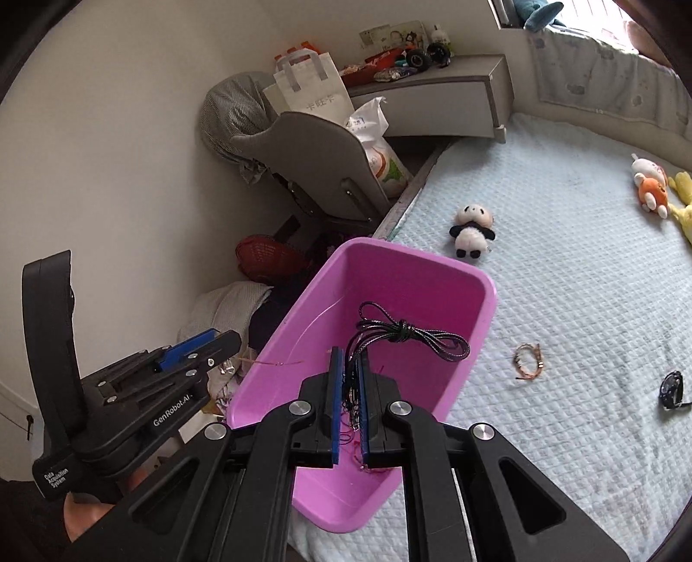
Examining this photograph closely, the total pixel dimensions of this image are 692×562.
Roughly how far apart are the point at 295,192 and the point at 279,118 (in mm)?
408

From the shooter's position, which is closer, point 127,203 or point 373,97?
point 373,97

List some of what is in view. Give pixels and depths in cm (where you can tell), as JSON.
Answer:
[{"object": "black cord necklace", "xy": [407, 334]}, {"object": "watch", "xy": [672, 390]}, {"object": "bracelet", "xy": [529, 362]}, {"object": "bed", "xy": [562, 281], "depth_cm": 39.3}, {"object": "pink tub", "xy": [485, 303], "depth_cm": 27.3}]

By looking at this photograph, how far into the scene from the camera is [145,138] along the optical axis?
0.692 meters

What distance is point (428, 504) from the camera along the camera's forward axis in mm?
43

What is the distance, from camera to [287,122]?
498mm

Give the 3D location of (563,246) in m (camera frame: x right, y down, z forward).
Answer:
(0.462, -0.105, 0.422)

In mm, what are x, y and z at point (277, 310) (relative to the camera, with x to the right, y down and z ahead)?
(-223, 48, 834)

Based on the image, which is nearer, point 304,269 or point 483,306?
point 483,306

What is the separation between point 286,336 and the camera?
0.383 meters

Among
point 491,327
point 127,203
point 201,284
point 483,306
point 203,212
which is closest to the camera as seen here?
point 483,306

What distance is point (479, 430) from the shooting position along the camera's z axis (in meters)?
0.065

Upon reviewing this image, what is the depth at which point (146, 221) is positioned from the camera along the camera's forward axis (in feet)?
2.735

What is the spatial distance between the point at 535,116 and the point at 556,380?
3.201 ft

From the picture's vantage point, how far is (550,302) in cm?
39.0

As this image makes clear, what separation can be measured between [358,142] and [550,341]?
0.574 m

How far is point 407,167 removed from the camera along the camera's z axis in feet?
2.808

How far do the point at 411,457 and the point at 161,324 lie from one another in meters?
1.274
